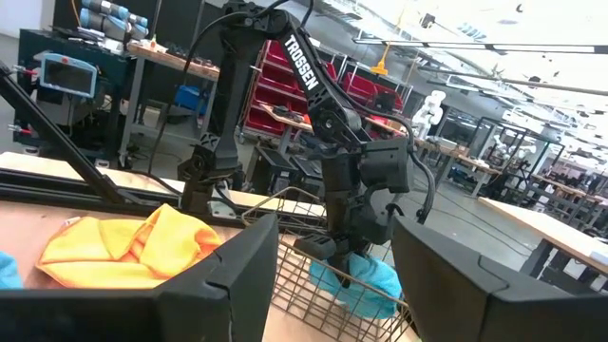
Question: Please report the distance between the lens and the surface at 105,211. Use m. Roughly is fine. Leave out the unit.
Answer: 0.5

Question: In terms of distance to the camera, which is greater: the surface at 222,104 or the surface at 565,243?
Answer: surface at 565,243

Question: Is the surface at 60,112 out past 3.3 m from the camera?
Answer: No

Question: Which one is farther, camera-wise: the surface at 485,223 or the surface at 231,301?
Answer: surface at 485,223

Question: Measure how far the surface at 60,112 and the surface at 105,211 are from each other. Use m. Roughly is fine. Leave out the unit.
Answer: 2.2

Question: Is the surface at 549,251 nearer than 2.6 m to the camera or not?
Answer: Yes

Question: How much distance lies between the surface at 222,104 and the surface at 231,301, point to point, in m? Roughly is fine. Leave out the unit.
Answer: 0.5

